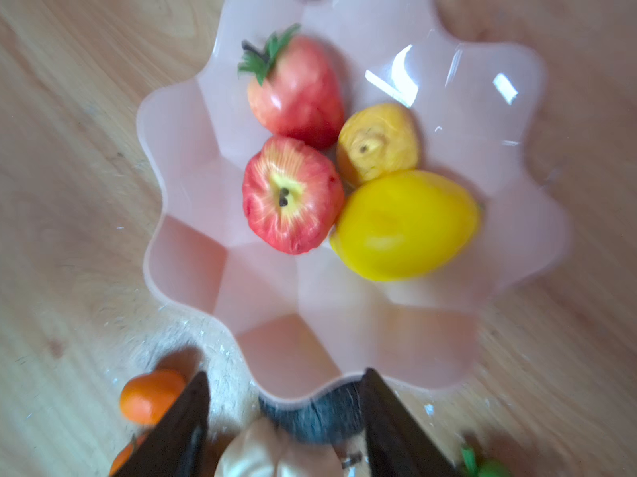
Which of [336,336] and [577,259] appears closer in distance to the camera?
[336,336]

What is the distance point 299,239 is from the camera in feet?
0.518

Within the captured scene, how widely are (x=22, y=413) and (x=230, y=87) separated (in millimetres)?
314

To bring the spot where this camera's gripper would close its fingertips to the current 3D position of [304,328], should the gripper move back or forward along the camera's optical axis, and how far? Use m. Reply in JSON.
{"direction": "forward", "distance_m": 0.091}

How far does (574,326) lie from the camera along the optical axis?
236 mm

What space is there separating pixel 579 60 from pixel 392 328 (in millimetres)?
263

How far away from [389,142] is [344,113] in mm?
43

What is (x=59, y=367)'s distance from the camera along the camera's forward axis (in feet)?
0.685

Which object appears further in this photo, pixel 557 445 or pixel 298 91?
pixel 557 445

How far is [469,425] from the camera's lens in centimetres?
22.7

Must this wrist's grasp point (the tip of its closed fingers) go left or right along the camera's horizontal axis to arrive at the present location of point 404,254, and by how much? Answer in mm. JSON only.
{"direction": "right", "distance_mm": 60}

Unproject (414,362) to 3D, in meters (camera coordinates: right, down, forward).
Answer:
(0.056, 0.069, 0.170)

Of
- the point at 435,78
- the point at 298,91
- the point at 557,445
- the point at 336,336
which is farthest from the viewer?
the point at 557,445

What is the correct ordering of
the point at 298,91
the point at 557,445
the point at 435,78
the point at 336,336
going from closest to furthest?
1. the point at 298,91
2. the point at 336,336
3. the point at 435,78
4. the point at 557,445

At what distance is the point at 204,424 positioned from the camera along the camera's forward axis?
0.280 feet

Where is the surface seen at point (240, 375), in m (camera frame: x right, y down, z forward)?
(-0.065, 0.106, 0.217)

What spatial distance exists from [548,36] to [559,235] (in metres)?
0.184

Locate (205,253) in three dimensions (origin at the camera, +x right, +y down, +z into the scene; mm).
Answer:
(-81, 9, 181)

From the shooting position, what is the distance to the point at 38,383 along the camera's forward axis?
0.678ft

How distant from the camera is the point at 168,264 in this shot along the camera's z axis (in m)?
0.161

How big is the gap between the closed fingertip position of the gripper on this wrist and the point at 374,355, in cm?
9.5

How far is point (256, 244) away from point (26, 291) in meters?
0.215

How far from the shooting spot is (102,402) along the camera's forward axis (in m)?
0.210

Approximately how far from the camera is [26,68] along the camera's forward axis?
218mm

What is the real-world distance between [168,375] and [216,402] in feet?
0.153

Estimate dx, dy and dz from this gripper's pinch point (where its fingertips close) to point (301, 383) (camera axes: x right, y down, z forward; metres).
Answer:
(0.000, 0.031, 0.063)

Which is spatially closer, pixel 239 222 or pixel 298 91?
pixel 298 91
